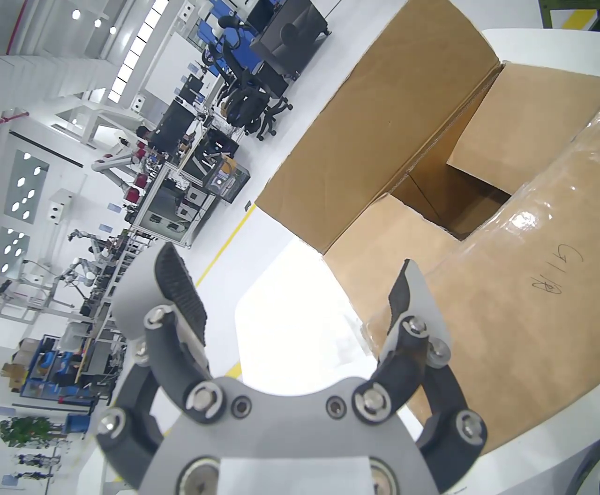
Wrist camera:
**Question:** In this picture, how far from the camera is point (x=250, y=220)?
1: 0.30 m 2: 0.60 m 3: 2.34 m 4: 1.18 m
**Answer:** 3

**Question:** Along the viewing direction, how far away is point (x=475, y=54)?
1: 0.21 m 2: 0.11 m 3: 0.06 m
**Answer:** 1

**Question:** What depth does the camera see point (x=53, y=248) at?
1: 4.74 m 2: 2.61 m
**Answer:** 1

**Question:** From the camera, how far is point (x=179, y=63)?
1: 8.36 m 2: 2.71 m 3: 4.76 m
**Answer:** 3

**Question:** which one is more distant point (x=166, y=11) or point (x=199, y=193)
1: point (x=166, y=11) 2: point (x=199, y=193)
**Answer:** 1

